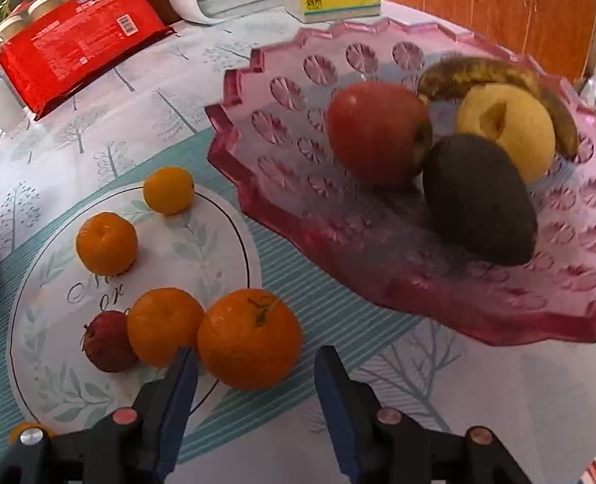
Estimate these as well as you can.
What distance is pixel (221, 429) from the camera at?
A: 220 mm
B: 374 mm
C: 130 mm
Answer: C
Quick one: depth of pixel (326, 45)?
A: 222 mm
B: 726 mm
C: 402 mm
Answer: A
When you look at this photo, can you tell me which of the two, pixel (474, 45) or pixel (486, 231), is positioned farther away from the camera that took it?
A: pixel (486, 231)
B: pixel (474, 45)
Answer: B
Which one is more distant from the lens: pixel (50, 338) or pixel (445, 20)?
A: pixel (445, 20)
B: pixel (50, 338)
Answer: A
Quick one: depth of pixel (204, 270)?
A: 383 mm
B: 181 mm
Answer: B
